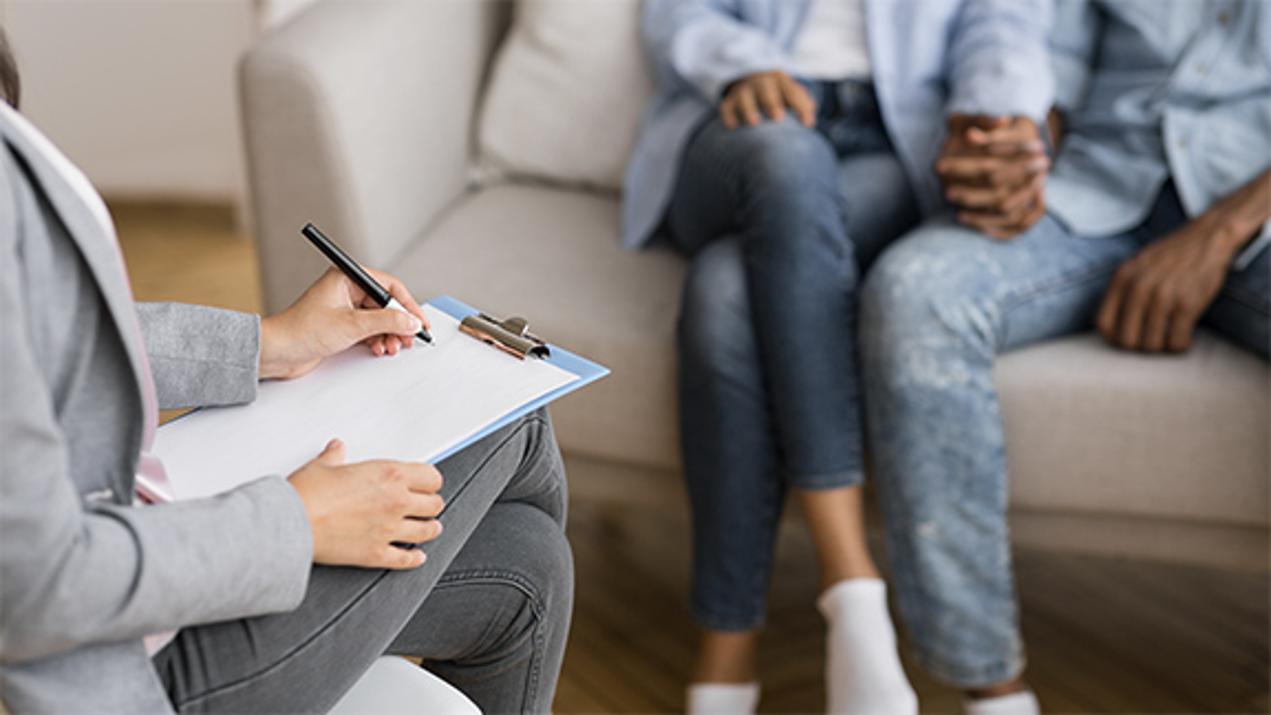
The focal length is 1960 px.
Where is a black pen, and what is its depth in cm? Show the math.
Pixel: (356, 274)
Edge pixels: (305, 226), (431, 340)
Apparent size = sqrt((431 - 305)**2 + (340 - 226)**2) = 170 px
Real size ~ 14.0 cm
Distance from the camera = focal length * real size / apparent size = 1960 * 14.0 / 170 = 161.4 cm
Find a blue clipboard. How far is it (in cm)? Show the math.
Pixel: (528, 407)
Edge pixels: (429, 303), (607, 374)
Apparent size = sqrt((607 - 429)**2 + (374 - 303)**2) = 192 px
Real size ~ 15.3 cm
Distance from the camera = focal length * real size / apparent size = 1960 * 15.3 / 192 = 156.2 cm
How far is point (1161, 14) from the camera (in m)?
2.382
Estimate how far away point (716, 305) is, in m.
2.210
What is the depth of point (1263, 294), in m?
2.147
